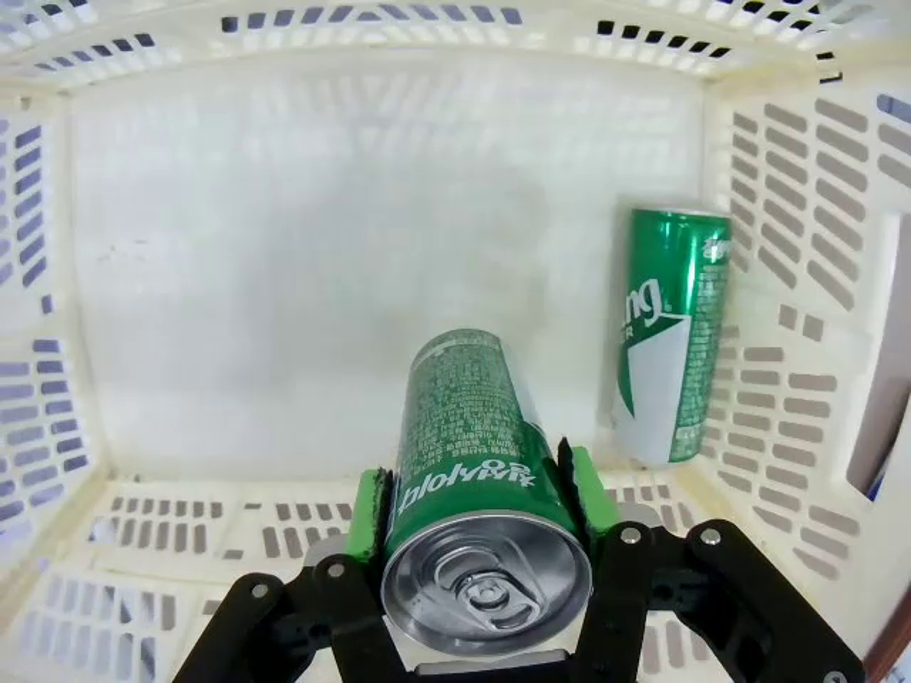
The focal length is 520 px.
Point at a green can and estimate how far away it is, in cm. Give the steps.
Pixel: (470, 427)
Edge pixels: (395, 485), (567, 500)
Size in the image = sqrt((567 - 395)**2 + (500 - 485)**2) = 173 px
True size ~ 4.5 cm
Depth = focal length * true size / size in the image = 520 * 4.5 / 173 = 13.5 cm
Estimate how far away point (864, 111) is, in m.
0.135
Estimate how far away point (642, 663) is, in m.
0.167
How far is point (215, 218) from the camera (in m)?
0.241
